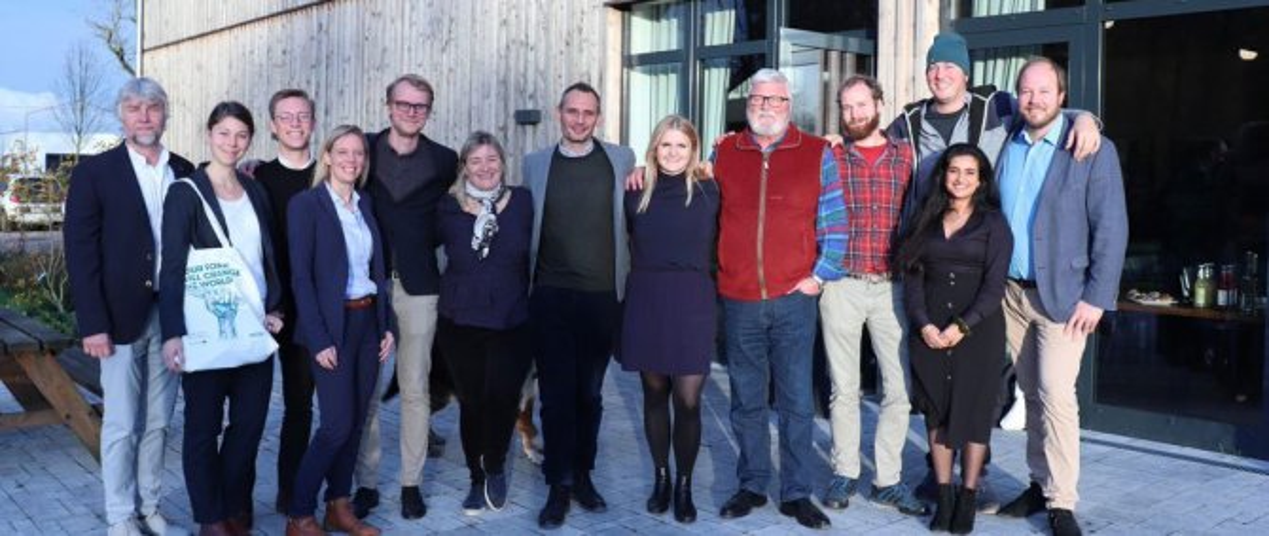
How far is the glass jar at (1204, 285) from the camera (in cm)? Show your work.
Endpoints: (1205, 262), (1203, 308)
Real size ≈ 25.4 cm
Size in the image = √((1205 - 1203)² + (308 - 262)²) = 46 px
Focal length ≈ 1150 px
Distance = focal length · real size / size in the image = 1150 · 25.4 / 46 = 635.0 cm
